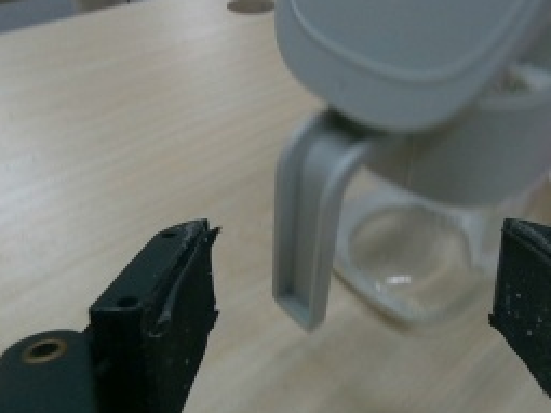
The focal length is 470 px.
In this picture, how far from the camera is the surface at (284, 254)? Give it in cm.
15.4 cm.
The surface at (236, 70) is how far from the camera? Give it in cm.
36.3 cm.
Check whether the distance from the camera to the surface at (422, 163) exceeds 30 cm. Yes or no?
No.
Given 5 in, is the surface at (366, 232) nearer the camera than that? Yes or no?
No.
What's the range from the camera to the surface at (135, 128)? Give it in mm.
303 mm.
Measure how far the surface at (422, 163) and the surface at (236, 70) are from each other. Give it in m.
0.257 m.
